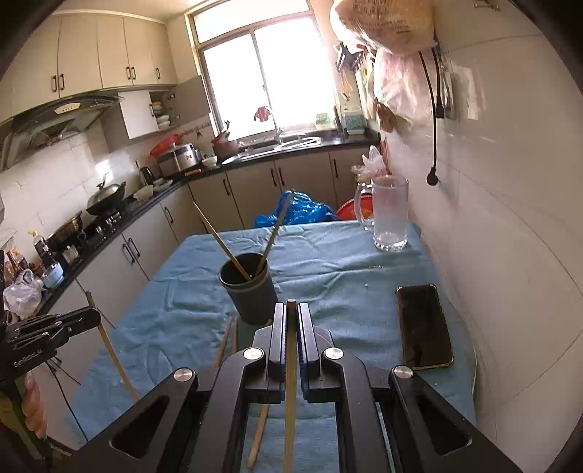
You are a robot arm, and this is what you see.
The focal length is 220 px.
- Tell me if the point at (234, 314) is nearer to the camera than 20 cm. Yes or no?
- No.
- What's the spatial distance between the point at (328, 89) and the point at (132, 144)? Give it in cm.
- I'd say 180.7 cm.
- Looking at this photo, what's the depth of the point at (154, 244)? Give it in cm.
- I'd say 123.8 cm.
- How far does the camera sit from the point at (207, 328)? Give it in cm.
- Estimated at 38.0 cm.
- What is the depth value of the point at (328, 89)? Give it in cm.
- Its depth is about 153.4 cm.
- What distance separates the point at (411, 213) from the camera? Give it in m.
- The camera is 0.848 m from the point at (411, 213).
